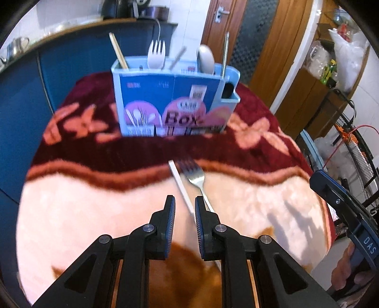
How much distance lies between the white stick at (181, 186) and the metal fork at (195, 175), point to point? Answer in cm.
Around 2.3 cm, point to point.
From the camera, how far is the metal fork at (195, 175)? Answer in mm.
About 184 mm from the camera.
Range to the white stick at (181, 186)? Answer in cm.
About 17.6 cm.
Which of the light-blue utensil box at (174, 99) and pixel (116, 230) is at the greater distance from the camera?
Probably the light-blue utensil box at (174, 99).
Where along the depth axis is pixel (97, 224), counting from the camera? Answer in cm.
Approximately 13.2 cm.
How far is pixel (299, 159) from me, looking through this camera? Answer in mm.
Depth: 258 mm.
